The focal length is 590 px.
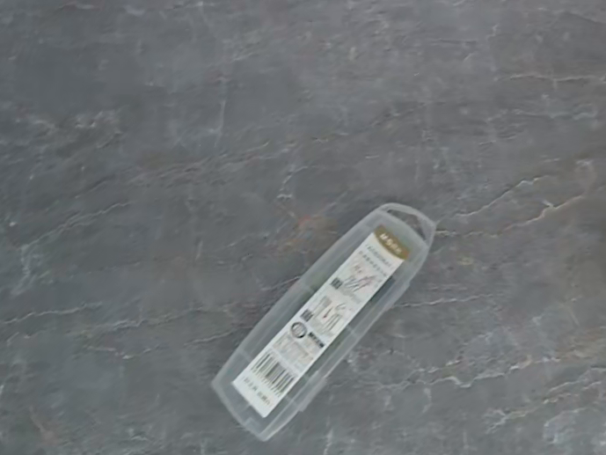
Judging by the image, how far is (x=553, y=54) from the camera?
384mm

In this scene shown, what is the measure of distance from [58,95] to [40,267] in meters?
0.11

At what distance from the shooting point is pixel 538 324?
323 mm

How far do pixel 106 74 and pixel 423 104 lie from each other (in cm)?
20.4

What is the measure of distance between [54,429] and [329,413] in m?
0.14

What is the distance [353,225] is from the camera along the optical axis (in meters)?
0.36

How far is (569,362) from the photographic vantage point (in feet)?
1.03

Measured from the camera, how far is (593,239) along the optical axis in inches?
13.18

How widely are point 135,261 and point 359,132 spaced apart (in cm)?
14.8

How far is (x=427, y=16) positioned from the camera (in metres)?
0.41

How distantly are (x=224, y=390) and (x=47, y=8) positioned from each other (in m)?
0.28

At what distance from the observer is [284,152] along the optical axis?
1.256ft

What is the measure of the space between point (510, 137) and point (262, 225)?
0.17 m

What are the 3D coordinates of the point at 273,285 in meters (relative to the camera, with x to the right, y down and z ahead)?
(-0.013, 0.030, 0.354)

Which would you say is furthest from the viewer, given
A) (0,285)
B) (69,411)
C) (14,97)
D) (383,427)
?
(14,97)

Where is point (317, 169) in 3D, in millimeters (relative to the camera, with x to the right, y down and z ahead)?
(11, -34, 376)

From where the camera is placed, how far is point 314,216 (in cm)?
36.6

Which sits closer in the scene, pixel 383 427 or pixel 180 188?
pixel 383 427

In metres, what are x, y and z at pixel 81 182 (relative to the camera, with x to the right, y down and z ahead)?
(-0.124, -0.026, 0.392)

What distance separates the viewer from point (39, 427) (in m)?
0.34

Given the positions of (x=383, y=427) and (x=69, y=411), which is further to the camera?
(x=69, y=411)

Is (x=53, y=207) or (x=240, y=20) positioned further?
(x=240, y=20)

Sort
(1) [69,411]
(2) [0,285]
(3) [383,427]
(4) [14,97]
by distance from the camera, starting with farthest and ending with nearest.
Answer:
1. (4) [14,97]
2. (2) [0,285]
3. (1) [69,411]
4. (3) [383,427]
